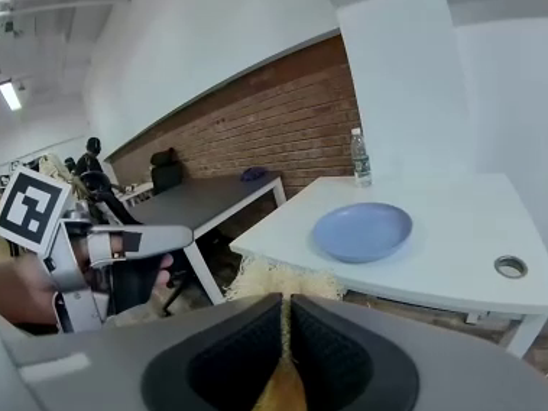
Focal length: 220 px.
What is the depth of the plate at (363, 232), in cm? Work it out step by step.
True span: about 23.5 cm
Opposite edges: (313, 233), (409, 233)
Apparent span = 409 - 313 = 96 px
Depth = focal length * true span / apparent span = 220 * 23.5 / 96 = 53.9 cm
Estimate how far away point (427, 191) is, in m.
0.646
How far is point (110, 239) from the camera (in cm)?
16.1
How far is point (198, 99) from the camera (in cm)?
161.9
